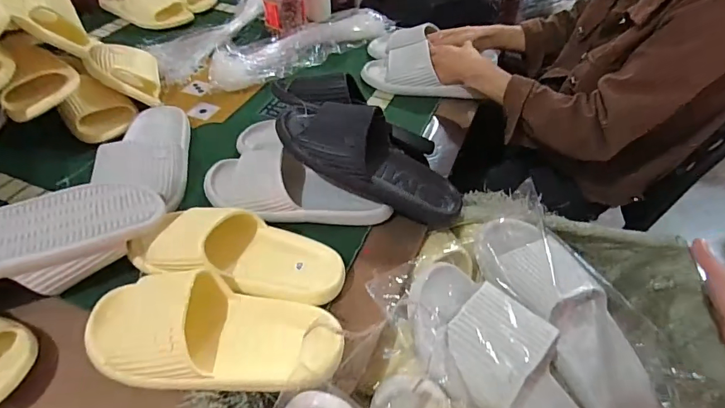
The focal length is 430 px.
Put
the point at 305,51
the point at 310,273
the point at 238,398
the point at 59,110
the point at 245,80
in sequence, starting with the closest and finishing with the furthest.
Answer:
the point at 238,398 < the point at 310,273 < the point at 59,110 < the point at 245,80 < the point at 305,51

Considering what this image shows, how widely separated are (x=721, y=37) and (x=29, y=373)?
2.937ft

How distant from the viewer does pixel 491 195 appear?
0.658 m

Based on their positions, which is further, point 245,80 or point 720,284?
point 245,80

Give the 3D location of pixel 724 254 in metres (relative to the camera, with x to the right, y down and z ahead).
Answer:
(1.270, 0.177, 1.474)

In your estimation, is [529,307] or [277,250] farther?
[277,250]

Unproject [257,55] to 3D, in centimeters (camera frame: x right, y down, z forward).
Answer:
(-20.8, -29.5, 85.0)

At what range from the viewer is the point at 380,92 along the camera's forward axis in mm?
812

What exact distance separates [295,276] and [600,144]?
48.3cm

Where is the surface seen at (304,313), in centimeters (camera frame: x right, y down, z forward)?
(-6.3, 11.9, 48.0)

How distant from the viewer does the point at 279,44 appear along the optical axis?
34.75 inches

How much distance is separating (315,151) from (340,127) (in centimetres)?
4.5

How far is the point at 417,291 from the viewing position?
0.487 meters

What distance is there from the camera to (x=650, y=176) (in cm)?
73.0

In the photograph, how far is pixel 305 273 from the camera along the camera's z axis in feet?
1.679

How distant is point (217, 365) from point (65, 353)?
6.95 inches

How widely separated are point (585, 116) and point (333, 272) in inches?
17.38

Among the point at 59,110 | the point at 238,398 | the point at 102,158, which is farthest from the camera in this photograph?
the point at 59,110

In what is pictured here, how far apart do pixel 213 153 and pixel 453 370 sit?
1.615 feet

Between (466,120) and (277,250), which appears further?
(466,120)

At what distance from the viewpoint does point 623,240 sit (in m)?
0.571

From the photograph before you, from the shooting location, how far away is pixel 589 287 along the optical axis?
0.491m

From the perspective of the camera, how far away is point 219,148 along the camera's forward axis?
71.1 centimetres
